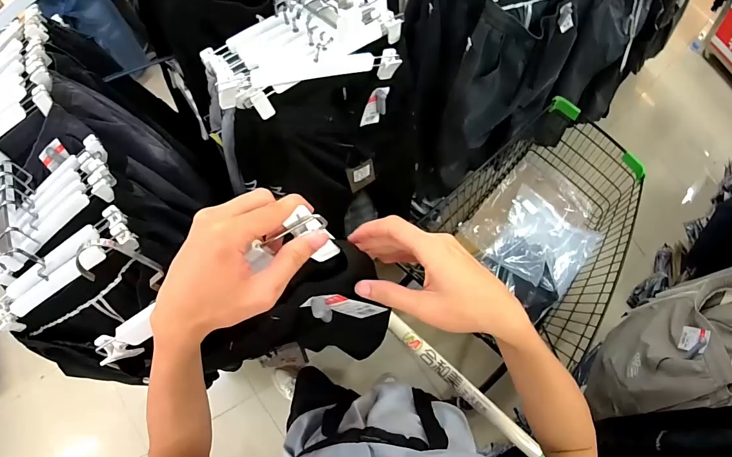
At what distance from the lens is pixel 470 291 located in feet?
1.02

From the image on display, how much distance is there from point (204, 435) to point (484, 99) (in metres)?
0.95

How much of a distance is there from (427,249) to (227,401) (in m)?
1.52

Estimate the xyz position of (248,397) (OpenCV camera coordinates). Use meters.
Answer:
(-0.473, 0.712, 1.487)

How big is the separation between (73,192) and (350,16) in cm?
54.8

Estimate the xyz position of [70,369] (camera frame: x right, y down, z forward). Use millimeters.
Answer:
(-555, 276, 563)

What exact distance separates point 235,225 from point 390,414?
0.41 m

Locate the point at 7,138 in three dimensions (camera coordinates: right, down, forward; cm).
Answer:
(-56.3, -14.9, 42.3)

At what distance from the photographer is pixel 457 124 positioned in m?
1.06

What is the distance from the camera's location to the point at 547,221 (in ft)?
3.82

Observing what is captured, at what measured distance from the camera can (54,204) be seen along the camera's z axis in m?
0.48

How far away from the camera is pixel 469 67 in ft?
2.78

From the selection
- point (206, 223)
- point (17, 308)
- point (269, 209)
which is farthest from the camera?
point (17, 308)

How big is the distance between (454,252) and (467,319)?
56mm

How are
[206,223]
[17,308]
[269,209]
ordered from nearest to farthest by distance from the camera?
1. [206,223]
2. [269,209]
3. [17,308]

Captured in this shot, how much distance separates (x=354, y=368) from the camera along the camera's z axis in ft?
4.86

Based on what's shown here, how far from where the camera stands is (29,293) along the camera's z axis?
0.43 metres

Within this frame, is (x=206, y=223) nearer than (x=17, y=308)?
Yes

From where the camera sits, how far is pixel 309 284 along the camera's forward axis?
1.204ft

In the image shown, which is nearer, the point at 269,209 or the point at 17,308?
the point at 269,209

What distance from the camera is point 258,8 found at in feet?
1.96

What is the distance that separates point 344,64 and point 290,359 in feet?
1.57
